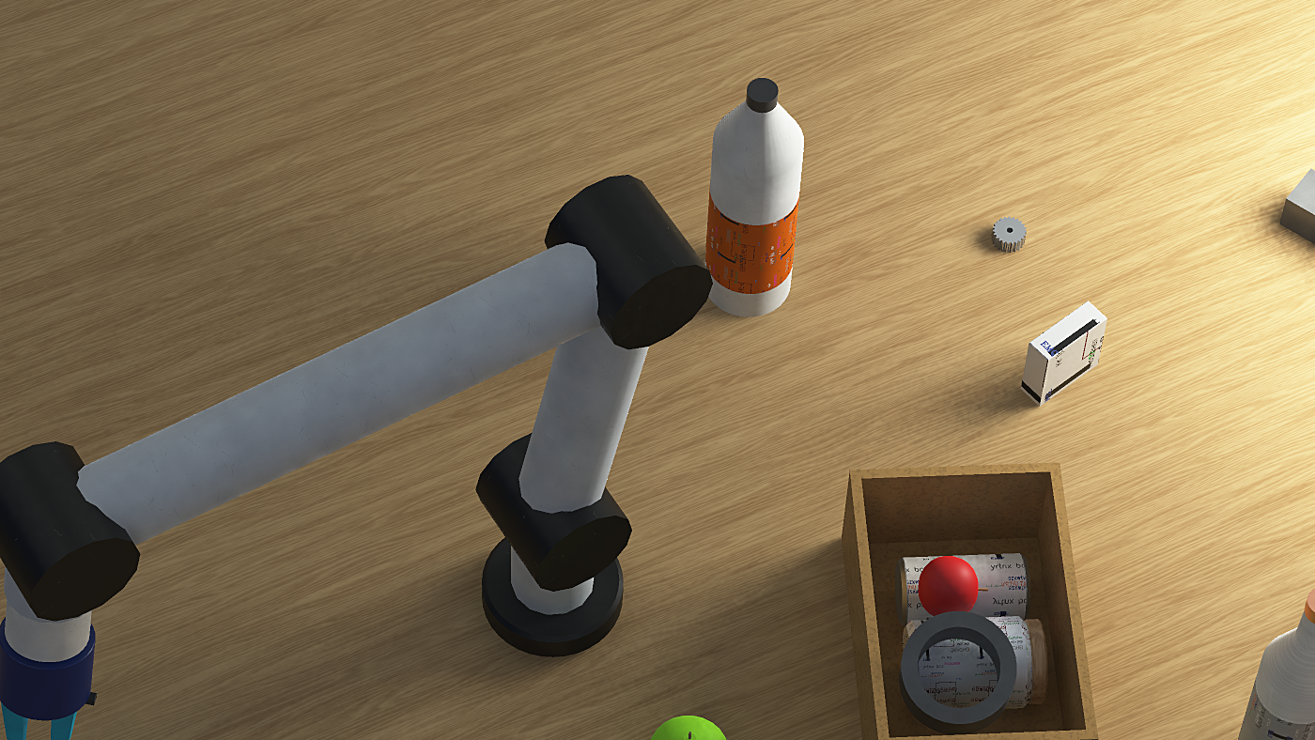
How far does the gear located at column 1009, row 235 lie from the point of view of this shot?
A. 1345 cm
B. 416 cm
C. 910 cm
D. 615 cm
B
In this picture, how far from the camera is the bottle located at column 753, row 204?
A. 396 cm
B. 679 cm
A
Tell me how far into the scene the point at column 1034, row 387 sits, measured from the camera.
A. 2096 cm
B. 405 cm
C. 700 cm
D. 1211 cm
B
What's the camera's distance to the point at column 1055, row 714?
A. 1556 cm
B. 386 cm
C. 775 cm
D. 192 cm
B
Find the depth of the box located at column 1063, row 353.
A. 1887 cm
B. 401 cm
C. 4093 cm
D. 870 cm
B
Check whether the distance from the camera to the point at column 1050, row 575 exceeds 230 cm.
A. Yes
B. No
A
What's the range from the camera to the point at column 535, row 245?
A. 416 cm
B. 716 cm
A
